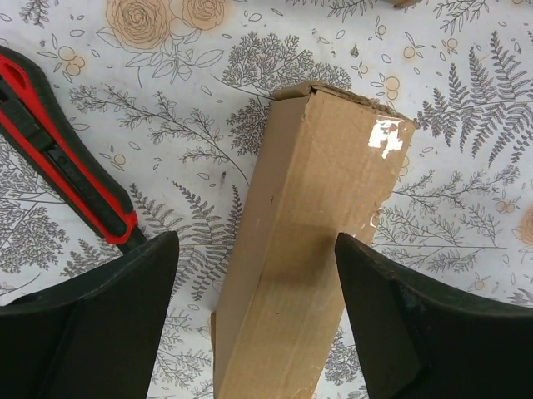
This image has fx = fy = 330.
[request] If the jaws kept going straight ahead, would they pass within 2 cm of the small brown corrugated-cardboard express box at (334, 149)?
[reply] No
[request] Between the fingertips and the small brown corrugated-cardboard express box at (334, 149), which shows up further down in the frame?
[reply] The fingertips
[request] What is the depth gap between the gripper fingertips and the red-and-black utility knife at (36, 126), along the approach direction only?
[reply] 7.7 cm
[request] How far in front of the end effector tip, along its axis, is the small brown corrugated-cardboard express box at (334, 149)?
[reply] 3.1 cm
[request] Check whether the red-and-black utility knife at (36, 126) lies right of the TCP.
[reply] No
